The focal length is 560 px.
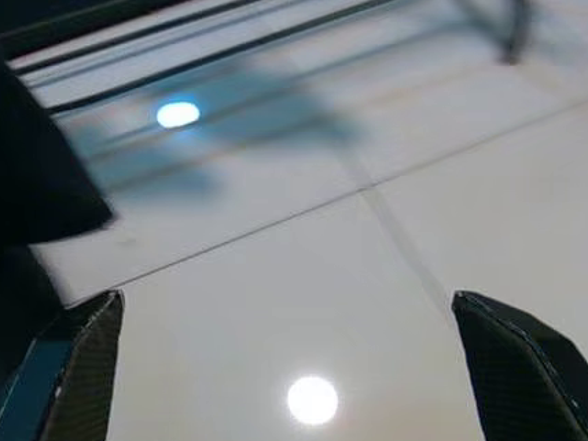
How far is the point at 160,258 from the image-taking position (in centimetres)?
86.4

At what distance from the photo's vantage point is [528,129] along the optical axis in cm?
97.4

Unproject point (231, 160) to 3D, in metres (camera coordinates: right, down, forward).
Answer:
(-0.110, -0.107, 0.960)

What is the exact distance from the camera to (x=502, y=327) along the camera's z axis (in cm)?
9.7

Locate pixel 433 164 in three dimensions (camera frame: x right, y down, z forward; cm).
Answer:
(23.3, -9.5, 94.5)

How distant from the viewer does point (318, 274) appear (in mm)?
857

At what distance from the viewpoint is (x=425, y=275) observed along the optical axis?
85.1 centimetres

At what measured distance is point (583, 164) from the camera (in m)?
0.935

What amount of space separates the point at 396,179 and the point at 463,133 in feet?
0.488

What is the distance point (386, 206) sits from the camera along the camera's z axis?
910 mm

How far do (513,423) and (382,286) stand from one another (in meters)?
0.763

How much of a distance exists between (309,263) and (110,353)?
30.33 inches

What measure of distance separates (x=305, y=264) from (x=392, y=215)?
164 millimetres

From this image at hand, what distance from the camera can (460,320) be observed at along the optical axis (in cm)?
11.2

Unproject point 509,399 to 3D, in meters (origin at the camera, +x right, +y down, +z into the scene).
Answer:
(0.035, 0.029, 0.093)

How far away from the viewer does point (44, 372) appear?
7.7 centimetres
